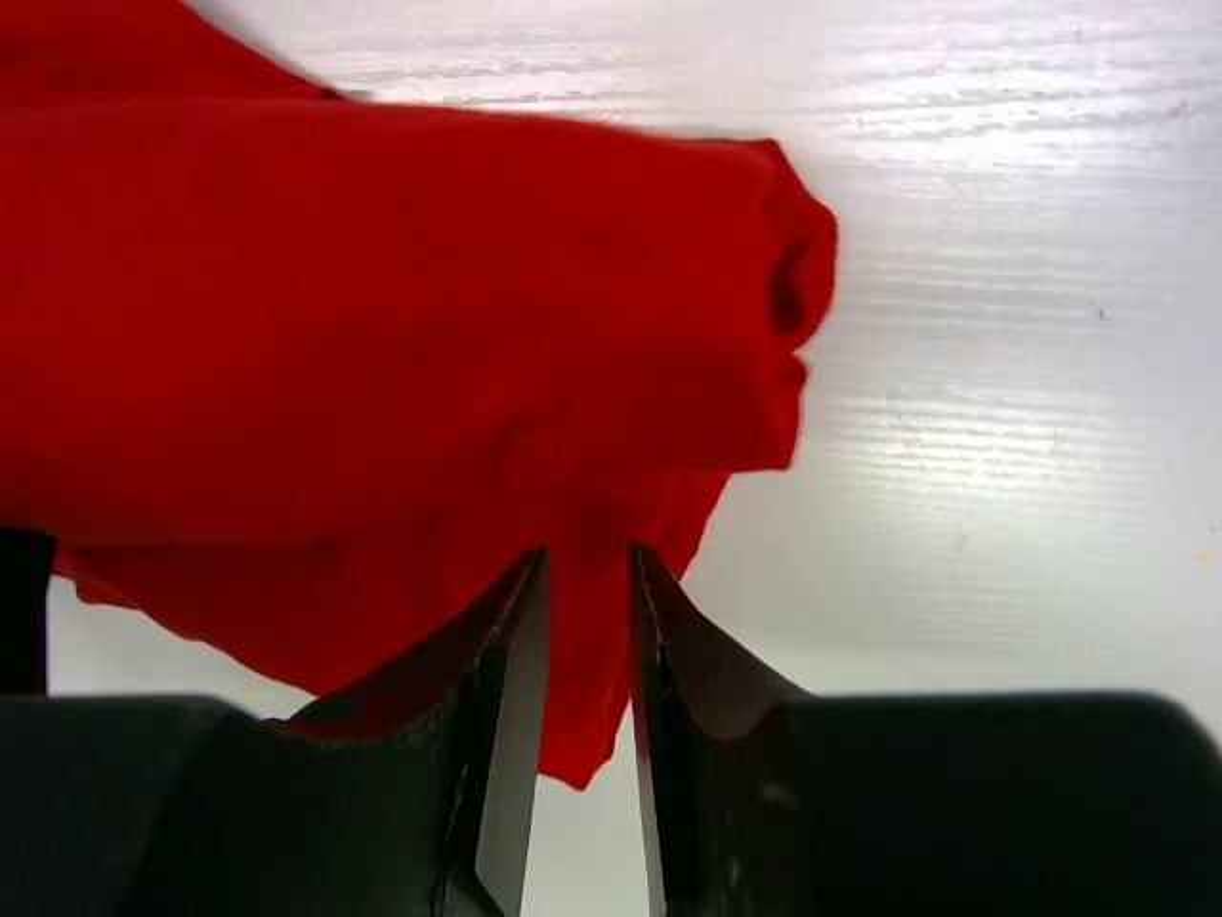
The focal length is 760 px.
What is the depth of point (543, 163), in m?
0.145
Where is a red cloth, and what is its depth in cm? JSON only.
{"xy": [337, 354], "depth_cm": 15.3}
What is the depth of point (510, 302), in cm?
15.2
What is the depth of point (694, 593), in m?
0.217
